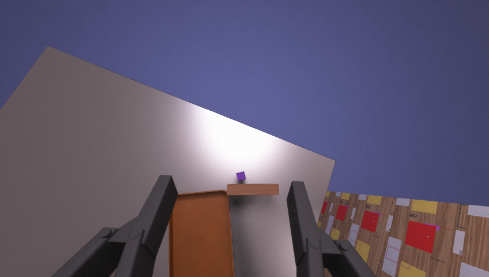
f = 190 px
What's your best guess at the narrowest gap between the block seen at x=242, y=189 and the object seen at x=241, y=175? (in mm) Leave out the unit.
7

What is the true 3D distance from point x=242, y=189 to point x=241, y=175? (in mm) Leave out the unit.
47

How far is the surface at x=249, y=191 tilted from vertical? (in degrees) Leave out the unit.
90

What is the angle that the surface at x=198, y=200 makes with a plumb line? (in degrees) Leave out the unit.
90

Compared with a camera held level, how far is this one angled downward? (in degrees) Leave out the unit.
77

